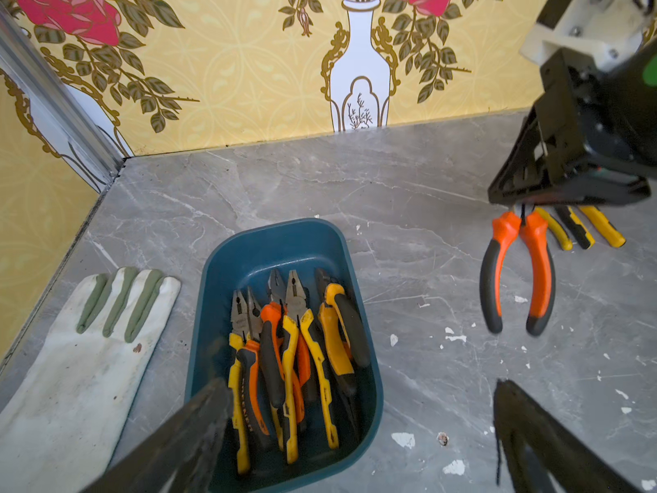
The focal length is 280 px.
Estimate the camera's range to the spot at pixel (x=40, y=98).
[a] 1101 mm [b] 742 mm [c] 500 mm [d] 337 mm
[c] 500 mm
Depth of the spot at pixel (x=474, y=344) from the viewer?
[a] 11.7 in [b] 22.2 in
[a] 11.7 in
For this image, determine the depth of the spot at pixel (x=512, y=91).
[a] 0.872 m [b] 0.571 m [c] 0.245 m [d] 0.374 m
[b] 0.571 m
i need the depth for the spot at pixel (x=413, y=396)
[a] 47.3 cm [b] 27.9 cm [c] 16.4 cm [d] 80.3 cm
[b] 27.9 cm
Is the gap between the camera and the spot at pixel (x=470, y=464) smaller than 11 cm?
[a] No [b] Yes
[a] No
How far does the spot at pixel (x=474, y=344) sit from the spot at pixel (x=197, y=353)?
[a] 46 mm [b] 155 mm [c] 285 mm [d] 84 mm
[c] 285 mm
